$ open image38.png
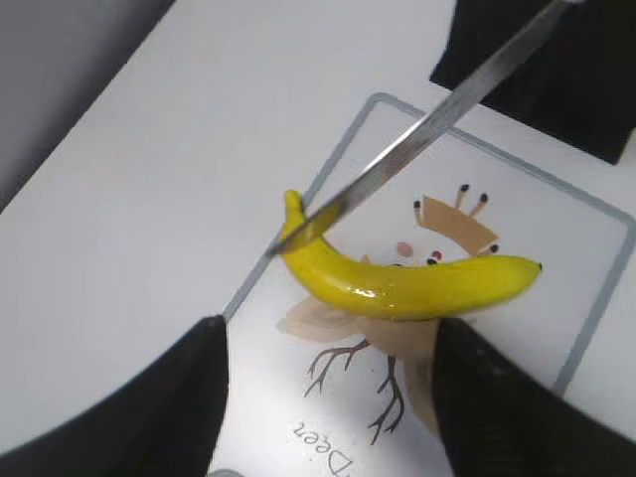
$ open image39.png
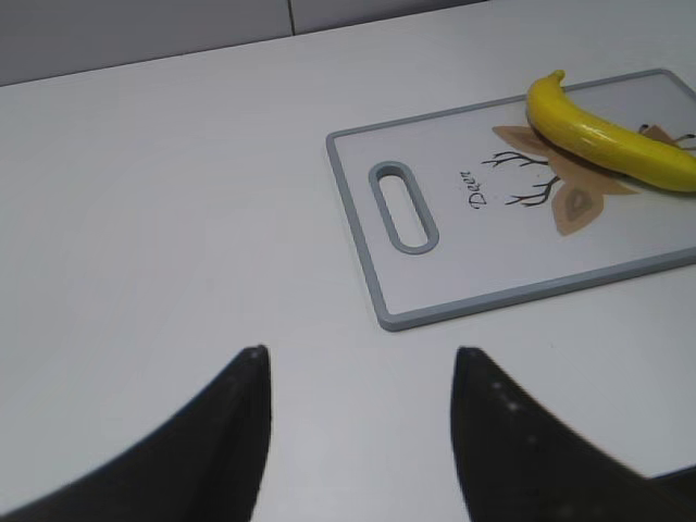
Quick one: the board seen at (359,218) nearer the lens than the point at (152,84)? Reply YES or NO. YES
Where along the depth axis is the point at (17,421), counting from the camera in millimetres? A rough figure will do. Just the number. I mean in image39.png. 359
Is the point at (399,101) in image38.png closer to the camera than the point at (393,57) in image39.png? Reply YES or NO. YES
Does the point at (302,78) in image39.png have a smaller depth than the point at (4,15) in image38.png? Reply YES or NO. NO
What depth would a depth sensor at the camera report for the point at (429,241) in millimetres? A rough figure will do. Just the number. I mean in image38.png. 357
